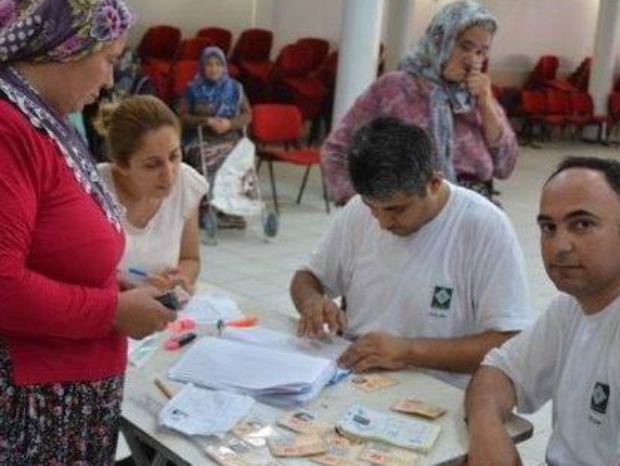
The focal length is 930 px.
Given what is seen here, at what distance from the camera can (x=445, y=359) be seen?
219 centimetres

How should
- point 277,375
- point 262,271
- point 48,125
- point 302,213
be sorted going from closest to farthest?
1. point 48,125
2. point 277,375
3. point 262,271
4. point 302,213

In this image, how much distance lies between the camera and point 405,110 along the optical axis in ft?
11.0

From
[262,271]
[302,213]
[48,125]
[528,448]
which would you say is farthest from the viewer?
[302,213]

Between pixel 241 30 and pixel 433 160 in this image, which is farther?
pixel 241 30

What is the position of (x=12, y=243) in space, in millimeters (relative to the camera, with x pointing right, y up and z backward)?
(-466, -16, -1439)

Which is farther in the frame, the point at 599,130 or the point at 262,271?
the point at 599,130

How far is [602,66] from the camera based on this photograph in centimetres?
1445

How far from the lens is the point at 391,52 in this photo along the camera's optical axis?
1346 centimetres

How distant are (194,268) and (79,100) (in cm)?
120

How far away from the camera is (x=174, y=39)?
11.7m

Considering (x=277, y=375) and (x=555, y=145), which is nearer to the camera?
(x=277, y=375)

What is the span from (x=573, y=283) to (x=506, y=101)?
43.0 feet

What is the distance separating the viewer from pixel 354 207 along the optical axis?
98.9 inches

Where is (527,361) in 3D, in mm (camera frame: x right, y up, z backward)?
(448, -265, -1952)

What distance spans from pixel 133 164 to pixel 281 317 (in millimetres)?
602

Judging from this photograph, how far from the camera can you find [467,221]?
231cm

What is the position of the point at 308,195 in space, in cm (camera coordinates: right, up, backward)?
(-2, 34, -862)

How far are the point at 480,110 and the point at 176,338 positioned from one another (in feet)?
5.28

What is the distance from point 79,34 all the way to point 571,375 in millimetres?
1094

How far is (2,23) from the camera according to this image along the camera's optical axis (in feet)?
4.95

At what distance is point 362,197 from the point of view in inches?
87.9

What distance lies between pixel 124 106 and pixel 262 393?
1068mm
